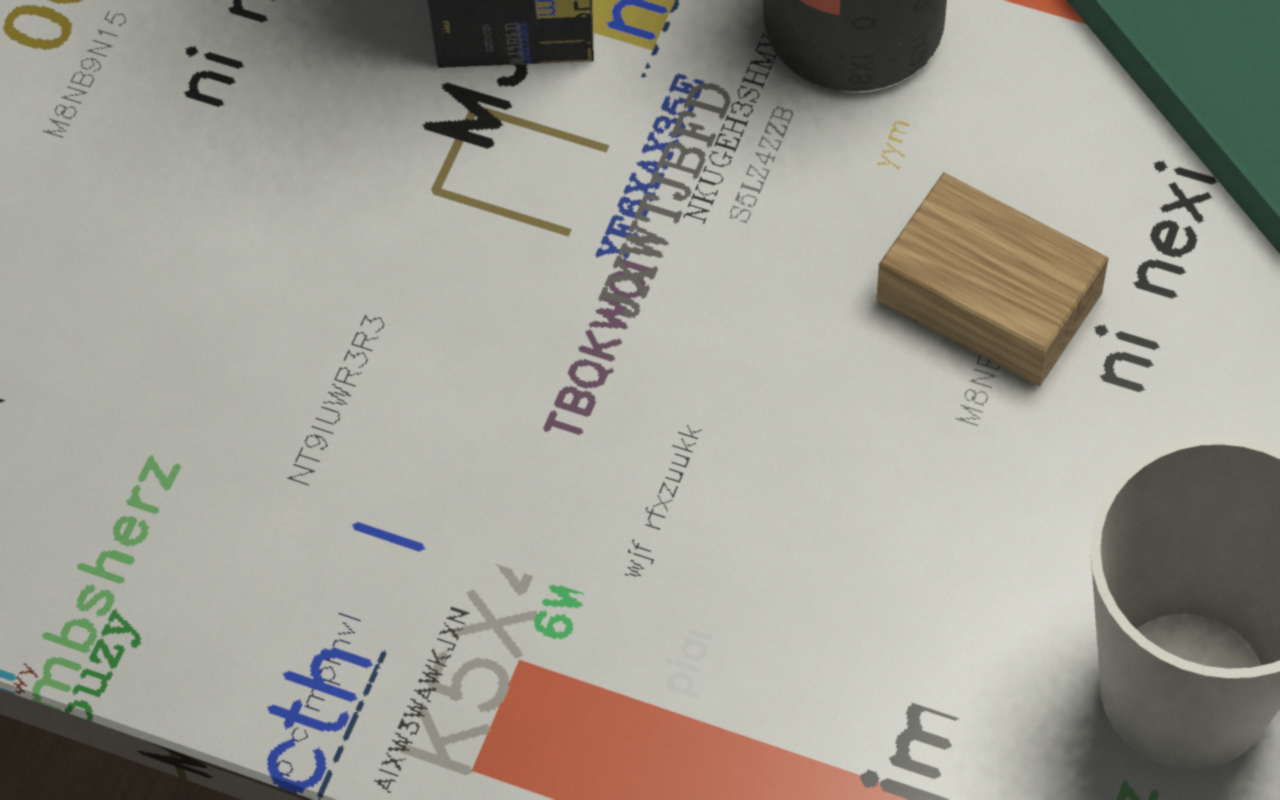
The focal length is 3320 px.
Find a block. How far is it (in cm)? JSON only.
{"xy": [991, 278], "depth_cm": 112.9}
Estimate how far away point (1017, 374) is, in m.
1.14
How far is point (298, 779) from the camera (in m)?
1.08
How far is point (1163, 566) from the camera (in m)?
1.07
